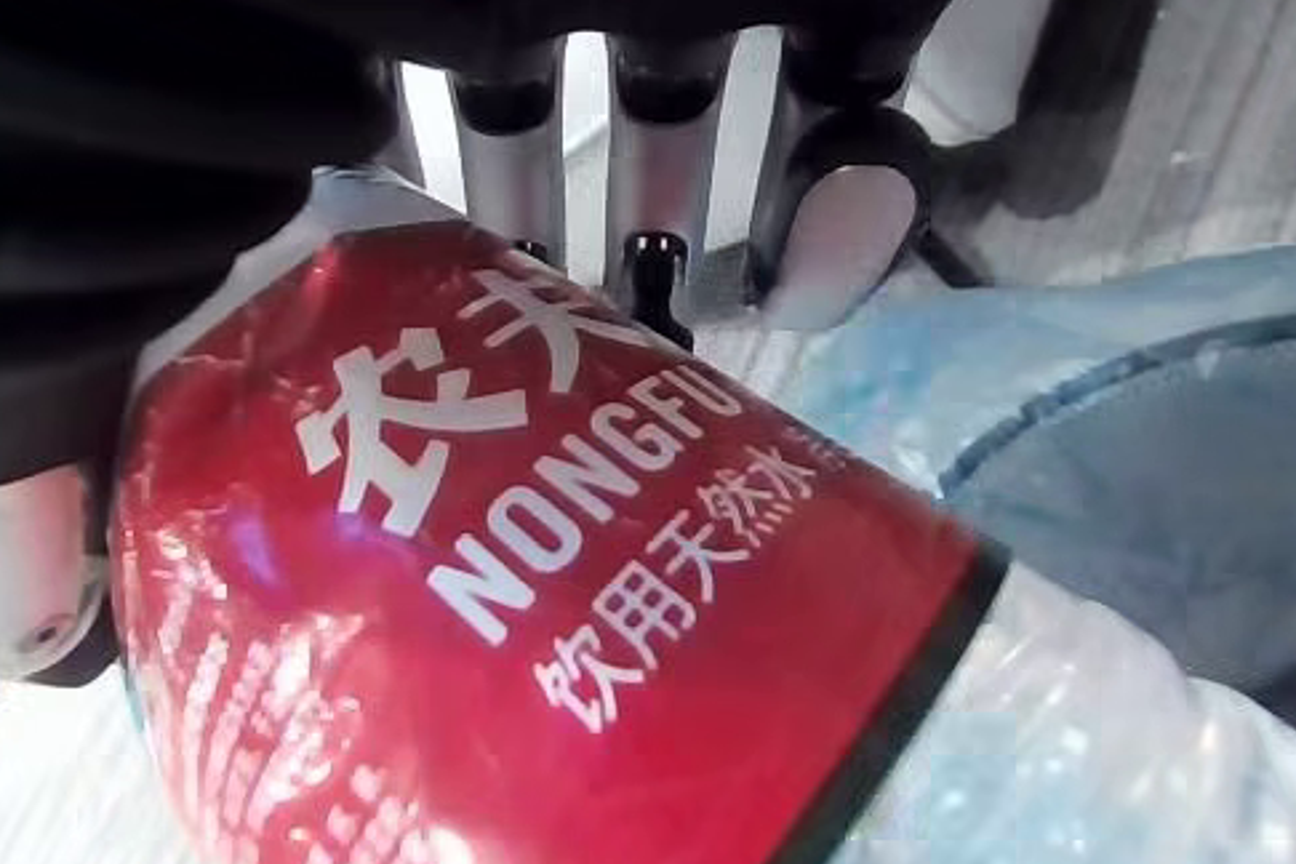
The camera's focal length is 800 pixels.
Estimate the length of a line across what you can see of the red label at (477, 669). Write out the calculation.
Real size ~ 6.4 cm
Edge pixels: (131, 453), (771, 853)
Size in the image = sqrt((771 - 131)**2 + (853 - 453)**2) = 755 px
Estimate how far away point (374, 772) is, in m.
0.061
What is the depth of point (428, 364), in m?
0.071
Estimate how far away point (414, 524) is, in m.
0.065
